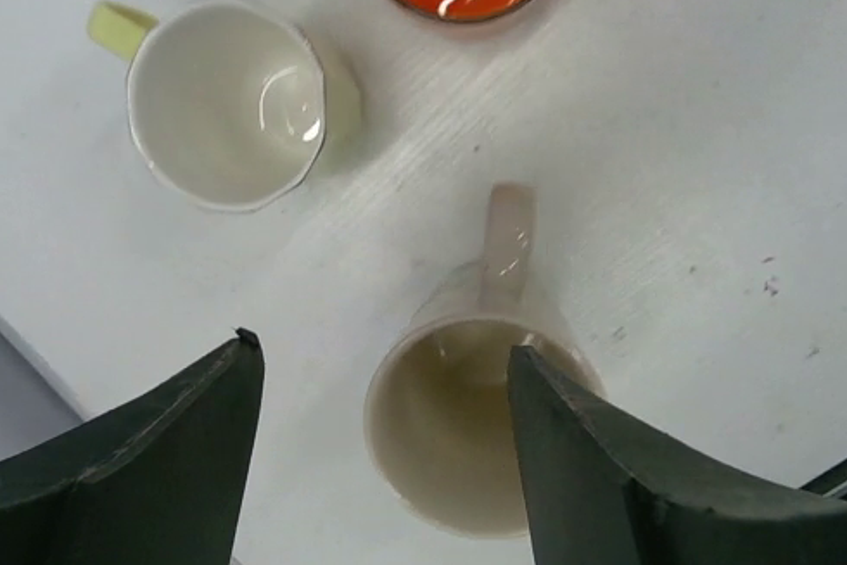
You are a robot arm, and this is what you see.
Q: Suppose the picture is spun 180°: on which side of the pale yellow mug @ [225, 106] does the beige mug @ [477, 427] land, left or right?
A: Left
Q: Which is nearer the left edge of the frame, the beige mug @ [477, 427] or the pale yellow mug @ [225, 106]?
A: The pale yellow mug
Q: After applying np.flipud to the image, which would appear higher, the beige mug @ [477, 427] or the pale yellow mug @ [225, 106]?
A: The beige mug
